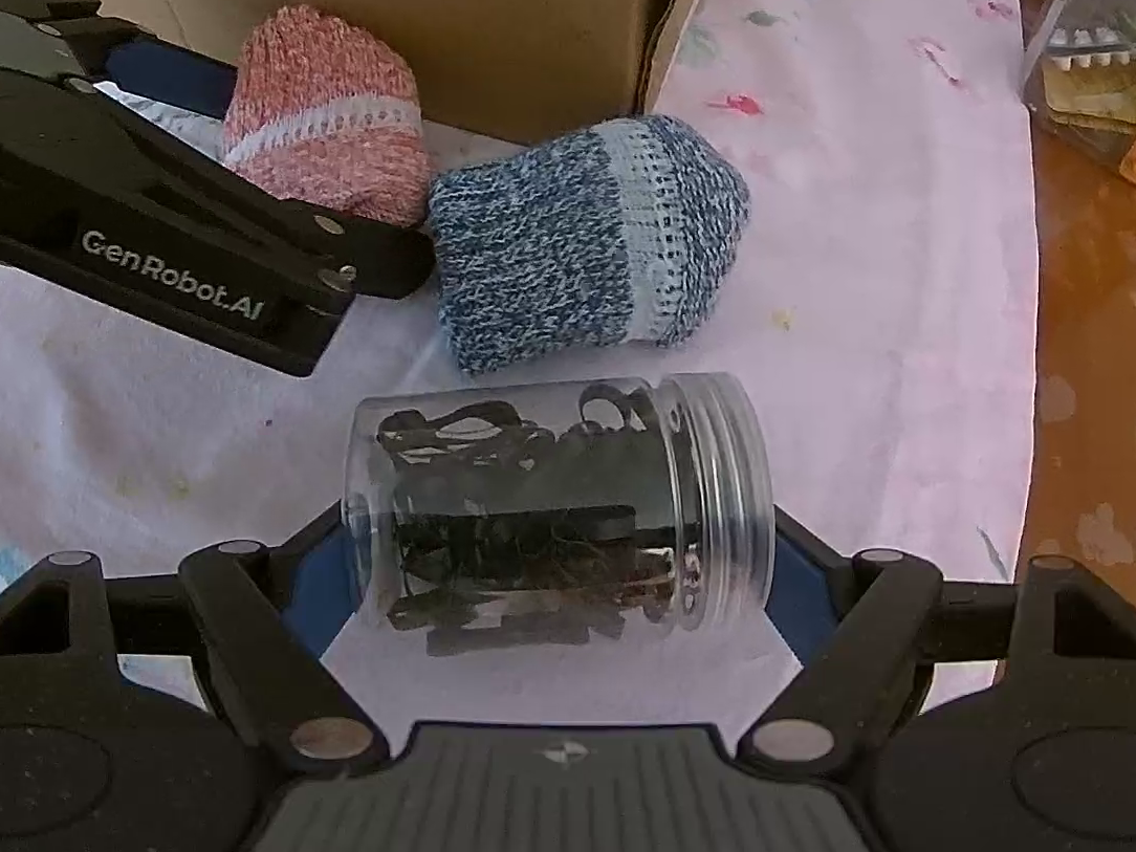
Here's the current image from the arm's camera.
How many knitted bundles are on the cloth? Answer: There are two knitted bundles on the cloth.
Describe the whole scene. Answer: A black gripper reaches over a pale patterned cloth spread on a brown surface, with a jar lying on its side between its jaws. Knitted items lie beyond the jar, near a cardboard box, and another black gripper arm reaches in from the left.
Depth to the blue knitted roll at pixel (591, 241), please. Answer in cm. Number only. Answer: 17.3
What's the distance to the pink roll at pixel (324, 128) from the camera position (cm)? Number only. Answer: 19.0
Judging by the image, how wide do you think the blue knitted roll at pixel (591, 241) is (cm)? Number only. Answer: 7.3
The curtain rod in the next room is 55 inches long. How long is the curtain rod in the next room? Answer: The curtain rod in the next room is 55 inches long.
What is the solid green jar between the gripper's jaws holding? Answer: The jar is clear, not green; it holds dark items.
